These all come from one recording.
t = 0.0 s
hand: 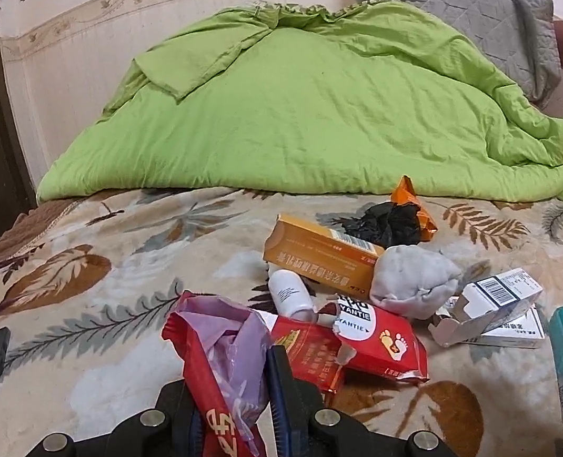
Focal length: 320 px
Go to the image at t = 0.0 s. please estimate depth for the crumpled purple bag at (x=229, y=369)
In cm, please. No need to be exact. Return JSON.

{"value_cm": 9}

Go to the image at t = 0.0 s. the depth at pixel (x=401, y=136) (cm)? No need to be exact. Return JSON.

{"value_cm": 56}

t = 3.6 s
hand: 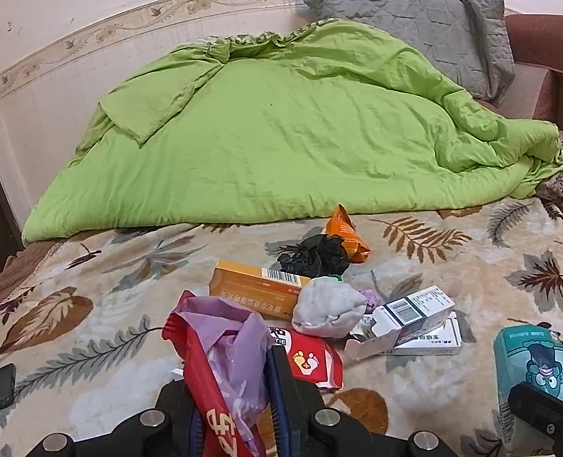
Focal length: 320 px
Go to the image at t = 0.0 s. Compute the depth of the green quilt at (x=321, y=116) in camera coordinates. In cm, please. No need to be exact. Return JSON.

{"value_cm": 55}

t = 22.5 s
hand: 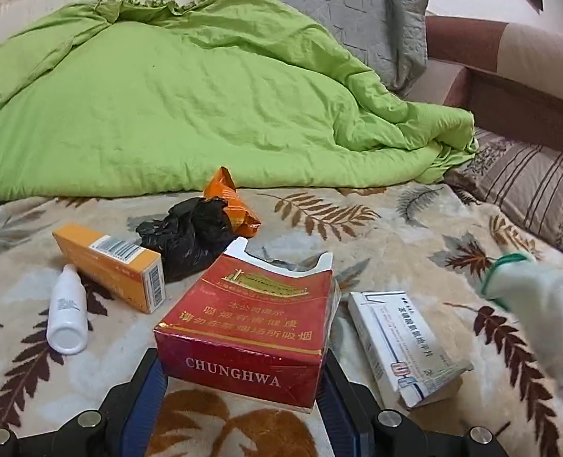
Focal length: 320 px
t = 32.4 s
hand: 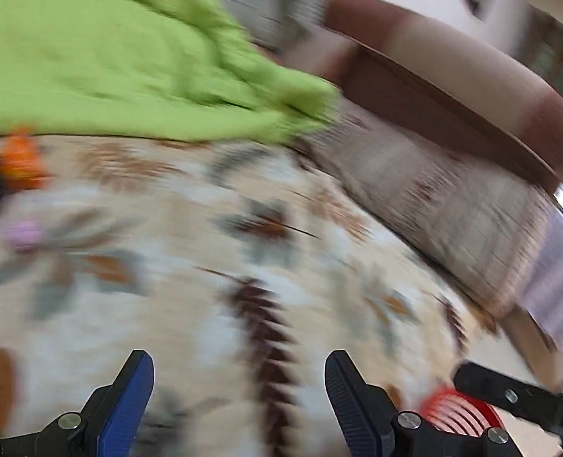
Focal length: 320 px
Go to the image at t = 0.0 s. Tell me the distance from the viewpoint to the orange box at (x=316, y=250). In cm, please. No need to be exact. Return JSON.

{"value_cm": 27}

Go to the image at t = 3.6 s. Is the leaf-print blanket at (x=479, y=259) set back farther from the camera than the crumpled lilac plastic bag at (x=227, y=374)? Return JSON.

{"value": true}

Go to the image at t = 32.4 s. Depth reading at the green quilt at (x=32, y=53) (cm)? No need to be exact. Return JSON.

{"value_cm": 36}

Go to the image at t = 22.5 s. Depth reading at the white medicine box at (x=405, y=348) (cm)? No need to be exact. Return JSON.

{"value_cm": 20}

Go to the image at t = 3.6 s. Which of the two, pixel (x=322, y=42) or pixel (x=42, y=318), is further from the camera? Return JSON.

{"value": "pixel (x=322, y=42)"}

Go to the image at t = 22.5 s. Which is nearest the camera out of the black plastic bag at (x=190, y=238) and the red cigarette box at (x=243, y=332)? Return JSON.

{"value": "red cigarette box"}

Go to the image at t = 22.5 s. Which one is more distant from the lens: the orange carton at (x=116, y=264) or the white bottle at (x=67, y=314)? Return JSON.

{"value": "orange carton"}

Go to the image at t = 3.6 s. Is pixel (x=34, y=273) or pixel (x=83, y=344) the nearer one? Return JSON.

{"value": "pixel (x=83, y=344)"}

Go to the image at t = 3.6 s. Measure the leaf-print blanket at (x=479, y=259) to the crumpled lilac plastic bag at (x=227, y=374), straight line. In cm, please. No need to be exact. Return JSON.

{"value_cm": 42}

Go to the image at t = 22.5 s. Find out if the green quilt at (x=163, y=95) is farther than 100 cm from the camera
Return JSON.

{"value": false}

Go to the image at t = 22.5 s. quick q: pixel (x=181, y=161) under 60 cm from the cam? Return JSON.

{"value": true}

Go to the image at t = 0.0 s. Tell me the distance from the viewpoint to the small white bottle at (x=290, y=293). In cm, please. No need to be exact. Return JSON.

{"value_cm": 26}

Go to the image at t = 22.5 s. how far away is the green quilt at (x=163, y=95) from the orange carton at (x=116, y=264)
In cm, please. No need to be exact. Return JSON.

{"value_cm": 40}

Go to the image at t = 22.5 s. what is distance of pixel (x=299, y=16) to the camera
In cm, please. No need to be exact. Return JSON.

{"value_cm": 66}

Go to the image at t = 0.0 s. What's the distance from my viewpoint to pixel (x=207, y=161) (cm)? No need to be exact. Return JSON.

{"value_cm": 52}

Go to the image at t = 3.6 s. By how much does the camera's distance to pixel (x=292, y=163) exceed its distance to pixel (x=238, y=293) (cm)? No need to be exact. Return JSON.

{"value_cm": 28}

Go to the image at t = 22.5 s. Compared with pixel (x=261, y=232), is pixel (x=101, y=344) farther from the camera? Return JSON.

{"value": false}

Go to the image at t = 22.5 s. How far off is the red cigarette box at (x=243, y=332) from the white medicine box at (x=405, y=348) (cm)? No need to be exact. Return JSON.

{"value_cm": 15}

